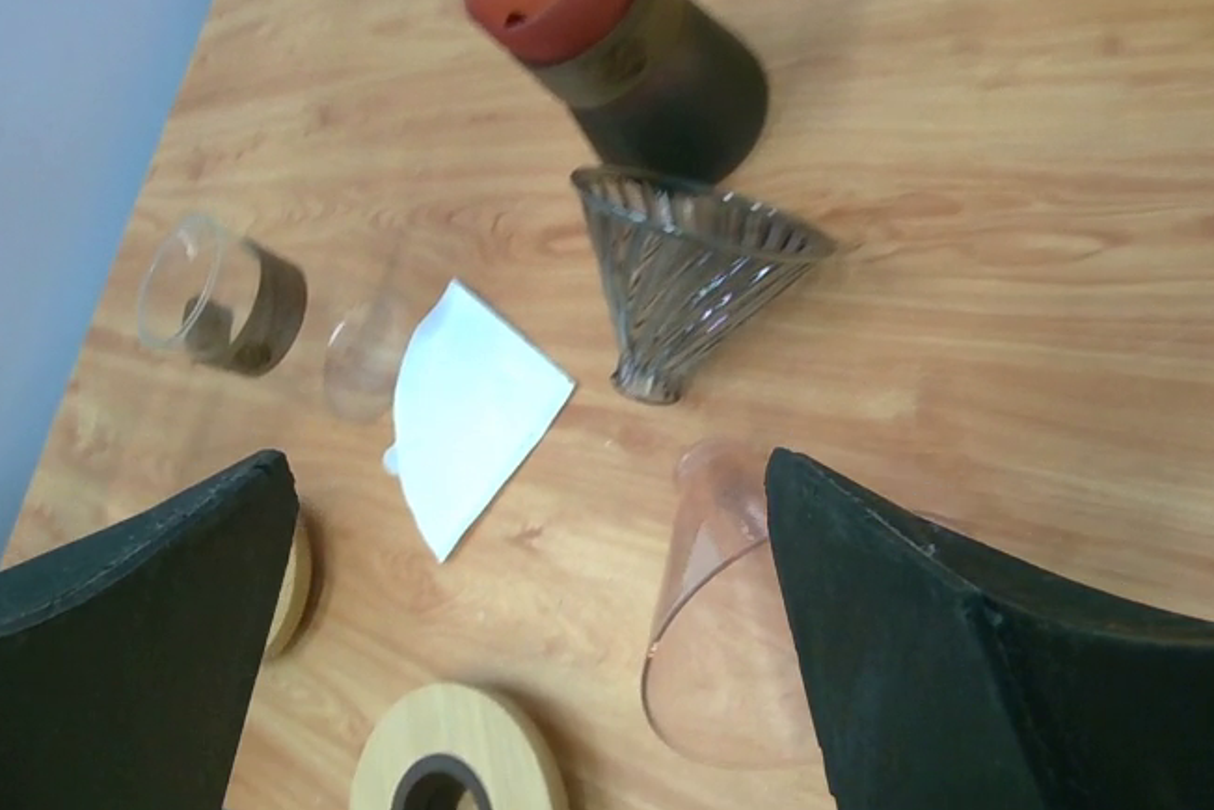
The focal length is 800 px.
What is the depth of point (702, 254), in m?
0.29
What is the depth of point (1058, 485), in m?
0.27
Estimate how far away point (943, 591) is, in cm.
8.1
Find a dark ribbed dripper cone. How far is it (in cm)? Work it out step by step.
Pixel: (701, 254)
Edges: (604, 290), (832, 244)
Span in pixels = sqrt((832 - 604)^2 + (290 - 244)^2) = 233 px
Actual span: about 9.0 cm
Depth = focal length * actual span / span in pixels = 800 * 9.0 / 233 = 30.9 cm
